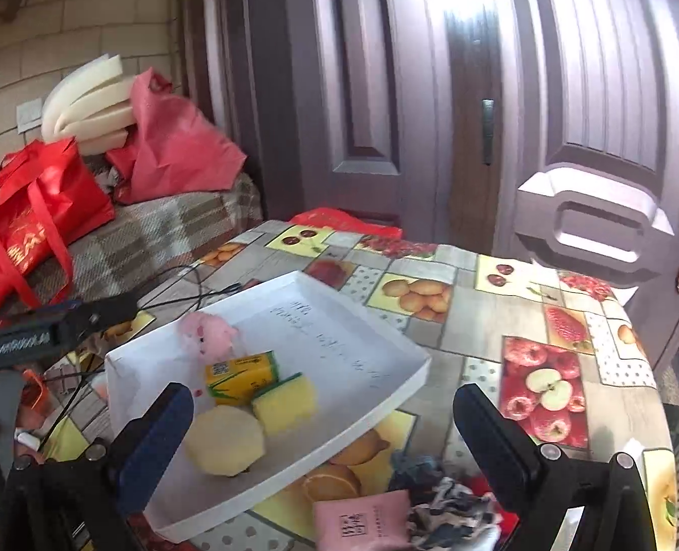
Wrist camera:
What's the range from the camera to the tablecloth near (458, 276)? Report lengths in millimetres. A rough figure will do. 509 mm
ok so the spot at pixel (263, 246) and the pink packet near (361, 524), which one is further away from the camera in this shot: the spot at pixel (263, 246)
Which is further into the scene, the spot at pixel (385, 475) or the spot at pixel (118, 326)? the spot at pixel (118, 326)
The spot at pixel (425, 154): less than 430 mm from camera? no
